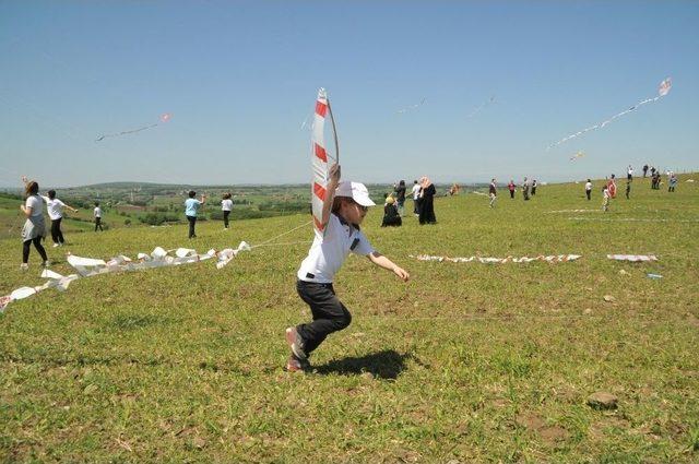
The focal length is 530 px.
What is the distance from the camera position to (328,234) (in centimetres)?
557

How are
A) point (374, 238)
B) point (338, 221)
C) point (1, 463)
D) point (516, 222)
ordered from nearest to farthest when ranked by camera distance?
1. point (1, 463)
2. point (338, 221)
3. point (374, 238)
4. point (516, 222)

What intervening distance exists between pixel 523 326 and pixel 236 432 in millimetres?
4643

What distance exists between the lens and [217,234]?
25344 millimetres

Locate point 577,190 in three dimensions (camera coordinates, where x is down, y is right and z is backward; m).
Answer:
(-4.85, 26.63, -61.69)

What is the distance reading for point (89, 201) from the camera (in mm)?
35531

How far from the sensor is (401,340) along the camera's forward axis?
23.0 feet

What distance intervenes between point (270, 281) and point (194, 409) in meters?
6.25

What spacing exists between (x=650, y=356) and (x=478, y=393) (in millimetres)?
2476

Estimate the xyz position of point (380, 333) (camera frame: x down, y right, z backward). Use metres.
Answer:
(1.41, 0.43, -7.33)

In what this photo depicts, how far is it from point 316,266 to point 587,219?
22.1 m

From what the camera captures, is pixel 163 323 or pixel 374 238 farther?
pixel 374 238

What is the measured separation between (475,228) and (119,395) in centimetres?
1777

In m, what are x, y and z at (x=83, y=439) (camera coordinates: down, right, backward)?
(1.74, -2.23, -4.41)

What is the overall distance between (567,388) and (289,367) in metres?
2.90

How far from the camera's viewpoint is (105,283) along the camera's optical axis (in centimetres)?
1125

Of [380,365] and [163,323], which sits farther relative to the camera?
[163,323]

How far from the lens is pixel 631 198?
45219mm

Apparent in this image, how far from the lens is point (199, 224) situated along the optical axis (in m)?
39.8

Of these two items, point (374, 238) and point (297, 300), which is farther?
point (374, 238)

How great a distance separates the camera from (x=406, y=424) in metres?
4.62

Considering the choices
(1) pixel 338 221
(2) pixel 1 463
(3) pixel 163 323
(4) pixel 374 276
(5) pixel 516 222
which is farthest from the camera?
(5) pixel 516 222

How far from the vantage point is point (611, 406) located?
16.0 ft
